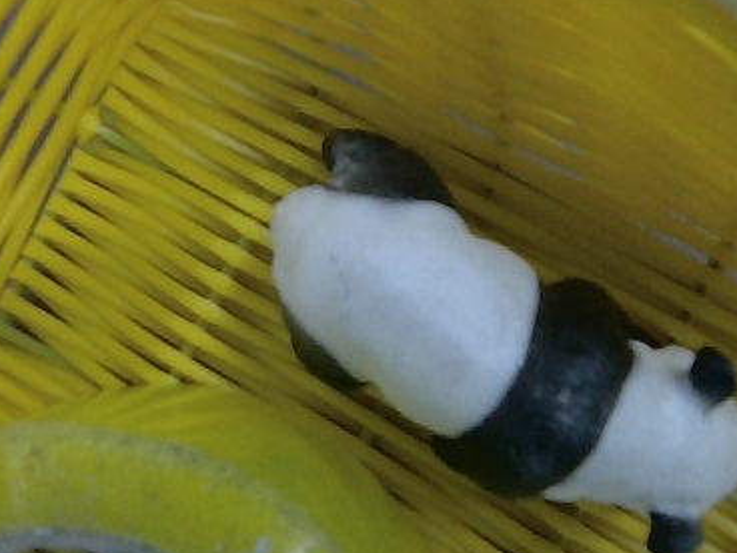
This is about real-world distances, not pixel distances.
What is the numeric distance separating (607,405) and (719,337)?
49 millimetres

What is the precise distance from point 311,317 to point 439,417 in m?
0.02

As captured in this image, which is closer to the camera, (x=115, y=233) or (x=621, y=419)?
(x=621, y=419)

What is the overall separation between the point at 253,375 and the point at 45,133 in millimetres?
60

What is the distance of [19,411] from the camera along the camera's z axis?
0.18 m

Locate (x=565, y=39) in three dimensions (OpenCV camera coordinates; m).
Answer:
(0.028, -0.033, 0.132)

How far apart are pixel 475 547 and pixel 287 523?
59 mm

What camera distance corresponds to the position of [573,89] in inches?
5.59

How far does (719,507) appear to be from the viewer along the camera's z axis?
0.548 ft

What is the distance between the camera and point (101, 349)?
177 millimetres

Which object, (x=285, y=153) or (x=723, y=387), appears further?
(x=285, y=153)

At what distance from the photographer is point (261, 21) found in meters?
0.17

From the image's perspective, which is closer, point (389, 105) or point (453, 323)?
point (453, 323)

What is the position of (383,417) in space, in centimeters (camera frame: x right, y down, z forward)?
(0.3, 2.7, 17.4)

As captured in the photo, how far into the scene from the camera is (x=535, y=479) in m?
0.13

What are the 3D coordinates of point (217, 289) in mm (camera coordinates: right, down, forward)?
(-29, 2, 176)

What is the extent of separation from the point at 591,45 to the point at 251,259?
0.07 meters

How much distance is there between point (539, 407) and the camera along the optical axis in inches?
5.02

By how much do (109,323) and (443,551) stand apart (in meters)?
0.08

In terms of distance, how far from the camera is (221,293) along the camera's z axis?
0.17 metres

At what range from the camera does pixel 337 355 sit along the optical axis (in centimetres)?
13.8
